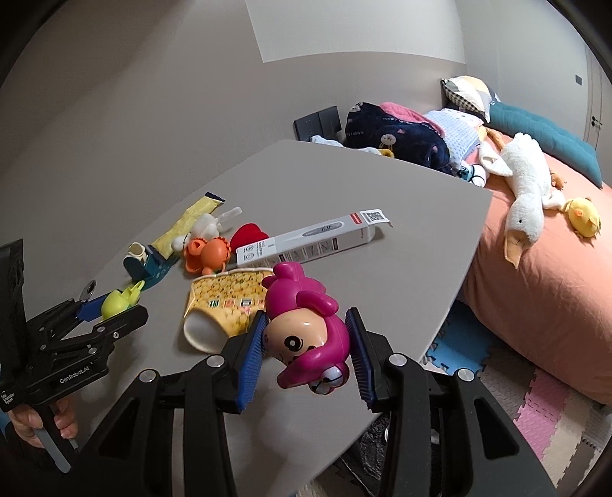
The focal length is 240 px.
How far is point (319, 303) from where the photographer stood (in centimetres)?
10.2

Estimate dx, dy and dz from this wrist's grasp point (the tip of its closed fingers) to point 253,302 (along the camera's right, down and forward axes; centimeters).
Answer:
(-5.0, 0.5, 8.2)

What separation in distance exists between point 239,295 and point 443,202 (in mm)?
277

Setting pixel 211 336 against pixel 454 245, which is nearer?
pixel 211 336

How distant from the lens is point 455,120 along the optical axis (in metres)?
0.767

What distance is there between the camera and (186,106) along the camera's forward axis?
0.345 metres

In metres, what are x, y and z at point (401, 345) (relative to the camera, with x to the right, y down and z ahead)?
(0.077, 0.070, 0.170)

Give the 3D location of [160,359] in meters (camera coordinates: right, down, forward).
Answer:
(-0.156, 0.108, 0.198)

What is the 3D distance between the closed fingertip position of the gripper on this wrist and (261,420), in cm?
9.9

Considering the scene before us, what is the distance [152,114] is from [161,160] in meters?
0.098

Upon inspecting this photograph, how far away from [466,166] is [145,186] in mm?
930

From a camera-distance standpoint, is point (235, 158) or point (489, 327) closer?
point (235, 158)

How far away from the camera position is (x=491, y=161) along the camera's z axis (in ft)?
2.176

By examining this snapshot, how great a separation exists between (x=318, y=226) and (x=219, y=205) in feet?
0.716

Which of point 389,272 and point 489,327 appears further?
point 489,327

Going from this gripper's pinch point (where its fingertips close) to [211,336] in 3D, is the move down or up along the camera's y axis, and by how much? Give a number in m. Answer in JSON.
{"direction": "down", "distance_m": 0.030}

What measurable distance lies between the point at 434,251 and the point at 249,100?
0.485 meters

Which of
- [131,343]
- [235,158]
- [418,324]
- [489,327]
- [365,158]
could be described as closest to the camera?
[418,324]

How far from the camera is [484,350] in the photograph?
72.1 centimetres

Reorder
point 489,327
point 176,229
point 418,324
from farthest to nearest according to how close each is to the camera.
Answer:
point 489,327
point 176,229
point 418,324

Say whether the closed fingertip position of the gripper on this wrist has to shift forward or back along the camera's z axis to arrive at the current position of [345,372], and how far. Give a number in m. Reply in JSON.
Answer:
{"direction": "back", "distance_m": 0.036}

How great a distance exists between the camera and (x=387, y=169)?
353 mm

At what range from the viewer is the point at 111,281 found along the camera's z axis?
1.022 feet

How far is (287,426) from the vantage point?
14.4 cm

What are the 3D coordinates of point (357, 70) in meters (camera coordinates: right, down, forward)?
(0.171, -0.632, 0.587)

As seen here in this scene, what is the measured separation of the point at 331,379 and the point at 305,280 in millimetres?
51

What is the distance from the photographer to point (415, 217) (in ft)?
0.865
